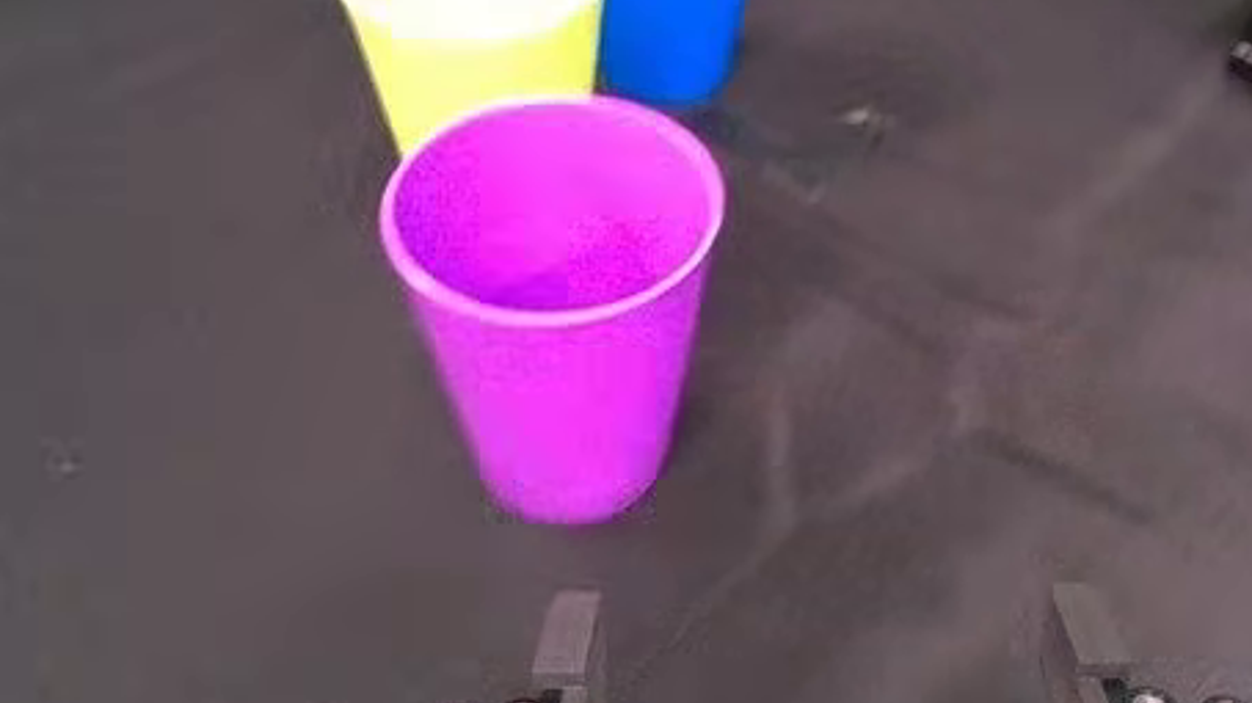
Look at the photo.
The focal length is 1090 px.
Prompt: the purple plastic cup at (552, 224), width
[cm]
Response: 6.0 centimetres.

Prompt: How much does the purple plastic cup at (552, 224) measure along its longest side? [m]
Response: 0.091 metres.

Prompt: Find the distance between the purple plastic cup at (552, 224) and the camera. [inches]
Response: 9.9 inches.

